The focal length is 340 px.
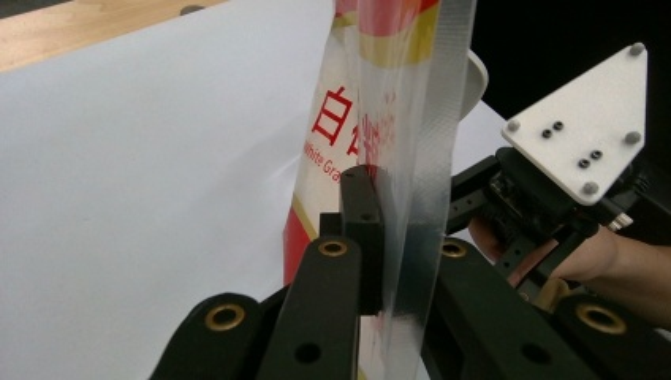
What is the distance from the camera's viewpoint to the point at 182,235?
29.4cm

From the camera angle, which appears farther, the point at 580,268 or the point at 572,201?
the point at 580,268

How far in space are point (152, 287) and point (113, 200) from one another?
83mm

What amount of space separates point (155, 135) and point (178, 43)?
0.439ft

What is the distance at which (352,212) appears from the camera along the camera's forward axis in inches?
3.42

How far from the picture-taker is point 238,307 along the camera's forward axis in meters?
0.062

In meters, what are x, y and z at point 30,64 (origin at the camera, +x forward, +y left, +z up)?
(0.322, 0.287, 0.119)

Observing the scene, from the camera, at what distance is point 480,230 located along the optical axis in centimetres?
23.2

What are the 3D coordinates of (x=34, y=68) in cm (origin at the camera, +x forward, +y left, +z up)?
(32.0, 28.3, 11.4)

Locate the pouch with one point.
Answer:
(372, 95)

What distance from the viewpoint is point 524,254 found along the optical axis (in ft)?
0.647

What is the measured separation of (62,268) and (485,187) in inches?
12.07

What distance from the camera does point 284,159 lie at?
0.369 m

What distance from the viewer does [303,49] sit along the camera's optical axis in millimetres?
463

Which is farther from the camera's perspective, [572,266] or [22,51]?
[22,51]

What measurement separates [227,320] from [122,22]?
472 mm

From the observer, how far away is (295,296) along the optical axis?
62mm
